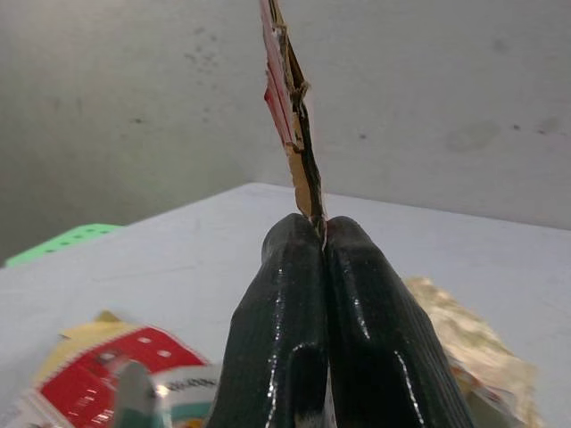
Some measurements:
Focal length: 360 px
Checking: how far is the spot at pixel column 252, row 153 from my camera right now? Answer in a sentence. The spot at pixel column 252, row 153 sits about 83.6cm away.
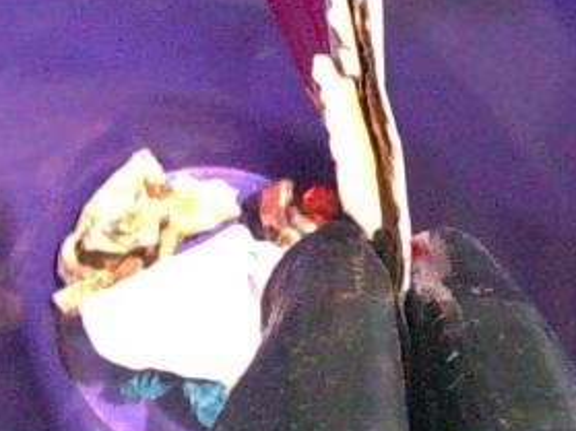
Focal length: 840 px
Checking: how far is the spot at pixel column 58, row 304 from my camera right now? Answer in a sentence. The spot at pixel column 58, row 304 sits about 41.3cm away.
